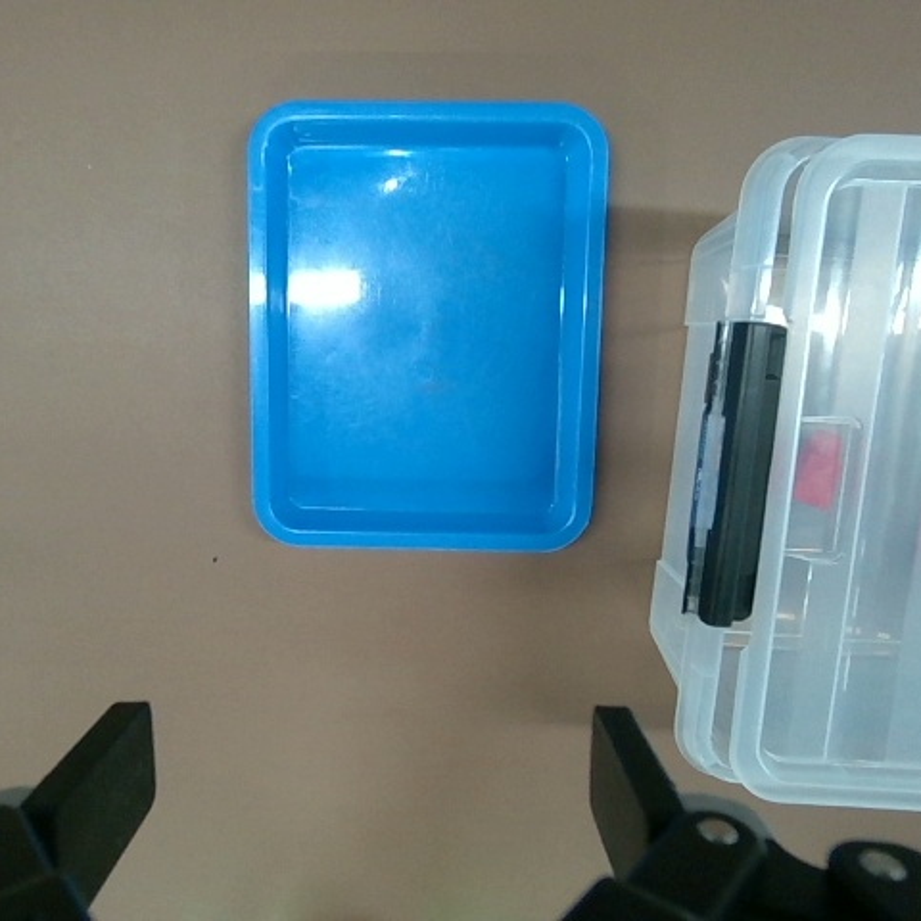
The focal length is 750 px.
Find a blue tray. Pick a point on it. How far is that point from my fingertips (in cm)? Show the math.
Where the fingertips would meet: at (371, 749), depth ≈ 16.4 cm
Blue tray: at (426, 235), depth ≈ 57.7 cm
Forward = object depth - fingertip depth = 57.7 - 16.4 = 41.3 cm
Right of the fingertips ≈ 1.7 cm
Down from the fingertips ≈ -24.4 cm
Distance = sqrt(forward^2 + right^2 + down^2) = sqrt(41.3^2 + 1.7^2 + (-24.4)^2) = 48.0 cm
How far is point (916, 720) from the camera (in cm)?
46.8
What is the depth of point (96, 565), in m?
0.62
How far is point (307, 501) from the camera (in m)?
0.61
